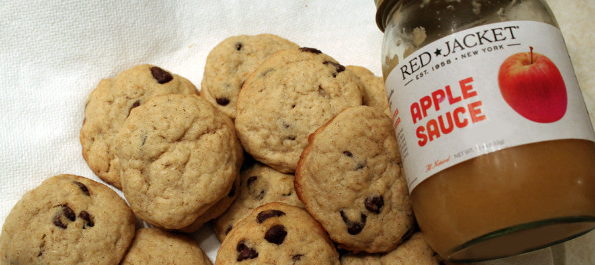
1. How far away from the viewer does the chocolate chip cookie at (x=357, y=181) sit (cm)?
27
2. How much is the width of the chocolate chip cookie at (x=357, y=181) (cm)?
7
